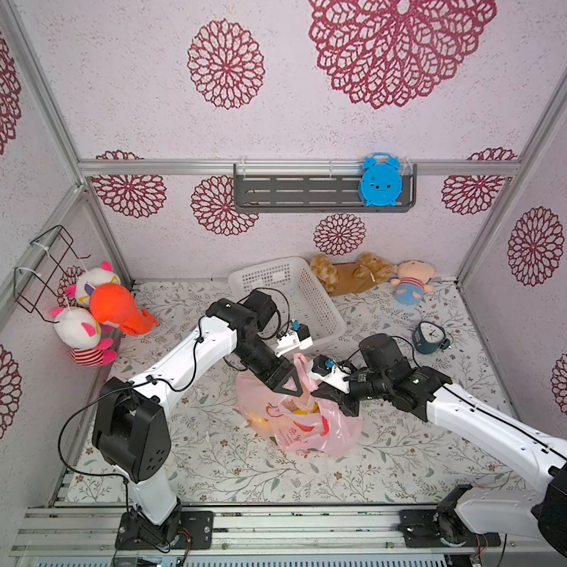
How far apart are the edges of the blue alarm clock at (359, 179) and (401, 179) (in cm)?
10.9
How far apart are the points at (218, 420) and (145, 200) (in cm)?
66.8
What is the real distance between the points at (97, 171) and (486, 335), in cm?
127.8
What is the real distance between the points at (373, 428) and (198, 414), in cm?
45.9
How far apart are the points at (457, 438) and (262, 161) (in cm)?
87.1
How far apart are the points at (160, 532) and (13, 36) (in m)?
1.02
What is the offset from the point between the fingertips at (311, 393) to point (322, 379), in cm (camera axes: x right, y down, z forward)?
1.4, -4.9, -9.7
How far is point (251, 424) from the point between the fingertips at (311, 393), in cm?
21.6
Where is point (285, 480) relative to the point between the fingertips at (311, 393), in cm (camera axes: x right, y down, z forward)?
-5.7, 21.4, 4.5
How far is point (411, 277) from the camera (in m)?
1.16
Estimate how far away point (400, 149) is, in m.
0.93
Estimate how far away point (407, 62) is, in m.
0.78
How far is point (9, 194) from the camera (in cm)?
73.3
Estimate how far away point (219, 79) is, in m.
0.80
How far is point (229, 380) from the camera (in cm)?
99.4
